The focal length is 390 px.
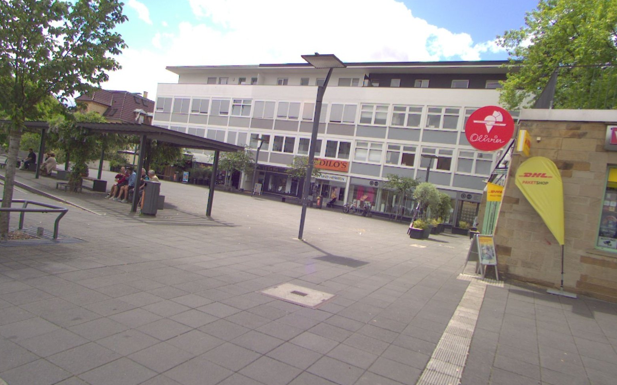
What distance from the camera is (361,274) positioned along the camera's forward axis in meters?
7.47

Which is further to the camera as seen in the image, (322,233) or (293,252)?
(322,233)

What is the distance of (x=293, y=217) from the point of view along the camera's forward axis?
20.2m

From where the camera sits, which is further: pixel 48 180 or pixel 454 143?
pixel 454 143

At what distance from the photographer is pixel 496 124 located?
9071 millimetres

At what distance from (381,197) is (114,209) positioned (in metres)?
26.7

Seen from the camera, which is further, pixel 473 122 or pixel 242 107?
pixel 242 107

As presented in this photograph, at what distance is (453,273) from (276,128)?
109ft

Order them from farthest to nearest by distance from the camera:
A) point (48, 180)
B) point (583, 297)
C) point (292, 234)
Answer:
point (48, 180) > point (292, 234) > point (583, 297)

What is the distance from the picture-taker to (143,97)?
204 ft

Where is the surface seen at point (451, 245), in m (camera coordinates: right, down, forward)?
(5.94, 2.13, 16.61)

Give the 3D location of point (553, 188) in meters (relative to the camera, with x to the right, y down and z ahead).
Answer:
(4.93, -0.09, 8.13)

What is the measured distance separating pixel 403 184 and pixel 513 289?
75.2 ft

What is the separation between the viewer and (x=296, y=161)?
33976mm

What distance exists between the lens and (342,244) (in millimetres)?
12095

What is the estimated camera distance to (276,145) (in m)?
41.5

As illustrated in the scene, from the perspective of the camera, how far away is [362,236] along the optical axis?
15.8 meters

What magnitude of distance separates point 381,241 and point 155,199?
8.00 metres

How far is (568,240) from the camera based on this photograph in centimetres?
818

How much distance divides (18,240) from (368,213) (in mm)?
26694

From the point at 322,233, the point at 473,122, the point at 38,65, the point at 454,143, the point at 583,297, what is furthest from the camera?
the point at 454,143

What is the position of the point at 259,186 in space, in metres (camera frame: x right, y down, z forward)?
(-5.12, -0.57, 40.64)

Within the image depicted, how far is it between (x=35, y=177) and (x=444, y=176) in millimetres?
28600
